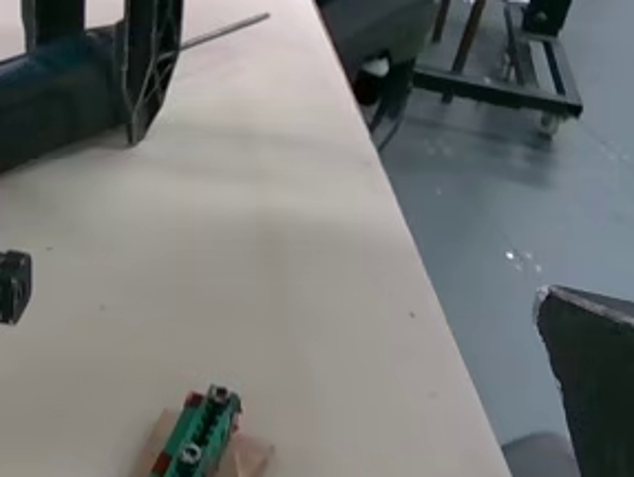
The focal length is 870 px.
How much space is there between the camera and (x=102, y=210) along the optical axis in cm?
30.1

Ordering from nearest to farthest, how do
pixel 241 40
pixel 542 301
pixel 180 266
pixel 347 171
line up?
pixel 542 301 → pixel 180 266 → pixel 347 171 → pixel 241 40

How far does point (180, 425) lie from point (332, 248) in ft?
0.381

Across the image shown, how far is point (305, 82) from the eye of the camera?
1.411ft

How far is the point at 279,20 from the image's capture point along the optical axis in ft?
1.624

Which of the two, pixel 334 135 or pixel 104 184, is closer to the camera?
pixel 104 184

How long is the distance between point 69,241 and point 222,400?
99 mm

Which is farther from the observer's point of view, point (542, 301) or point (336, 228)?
point (336, 228)

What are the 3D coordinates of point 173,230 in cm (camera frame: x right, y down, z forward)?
(-5.0, -0.3, 30.1)

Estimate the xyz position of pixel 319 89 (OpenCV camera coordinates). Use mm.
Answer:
(0, -72, 428)

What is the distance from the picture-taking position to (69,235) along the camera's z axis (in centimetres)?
28.5

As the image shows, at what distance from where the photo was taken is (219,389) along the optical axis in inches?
8.51

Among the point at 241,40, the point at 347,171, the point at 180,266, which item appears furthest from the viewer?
the point at 241,40

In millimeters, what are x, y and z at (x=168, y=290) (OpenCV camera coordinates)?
(-47, 16, 272)

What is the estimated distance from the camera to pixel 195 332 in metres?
0.258

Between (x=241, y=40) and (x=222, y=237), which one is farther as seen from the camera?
(x=241, y=40)

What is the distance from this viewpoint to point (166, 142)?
352mm

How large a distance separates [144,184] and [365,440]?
137 mm

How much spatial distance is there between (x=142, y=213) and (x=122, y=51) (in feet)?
0.209

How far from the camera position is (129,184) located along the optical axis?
32.0cm

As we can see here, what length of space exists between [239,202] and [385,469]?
0.130 meters

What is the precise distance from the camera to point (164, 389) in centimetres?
23.5

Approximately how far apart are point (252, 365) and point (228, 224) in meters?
0.073
